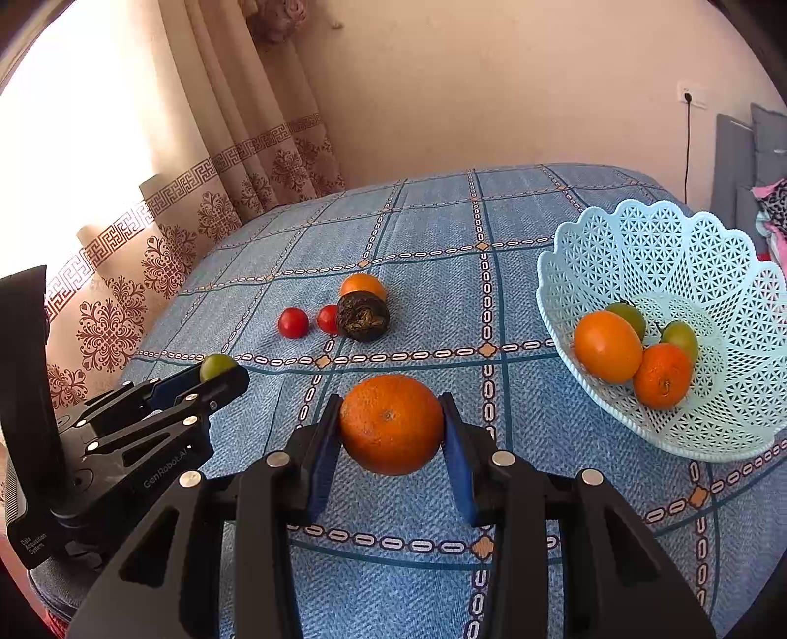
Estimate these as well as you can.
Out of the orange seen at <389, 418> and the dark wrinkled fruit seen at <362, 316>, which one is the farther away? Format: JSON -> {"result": "dark wrinkled fruit"}
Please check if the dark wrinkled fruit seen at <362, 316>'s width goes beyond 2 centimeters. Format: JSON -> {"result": true}
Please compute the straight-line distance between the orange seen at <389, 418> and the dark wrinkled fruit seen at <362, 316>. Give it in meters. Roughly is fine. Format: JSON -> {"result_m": 0.13}
